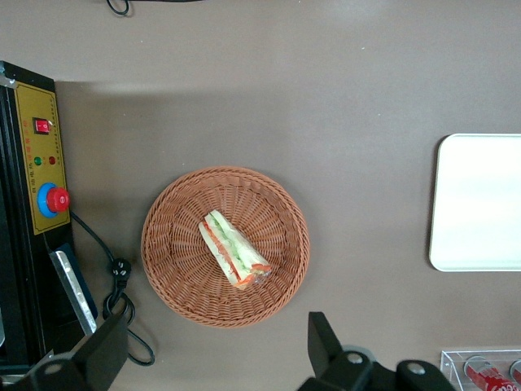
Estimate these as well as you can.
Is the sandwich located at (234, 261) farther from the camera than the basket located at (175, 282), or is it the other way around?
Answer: the basket
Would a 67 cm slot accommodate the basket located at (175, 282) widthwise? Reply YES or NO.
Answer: YES
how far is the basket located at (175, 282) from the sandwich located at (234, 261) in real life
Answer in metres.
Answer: 0.153 m
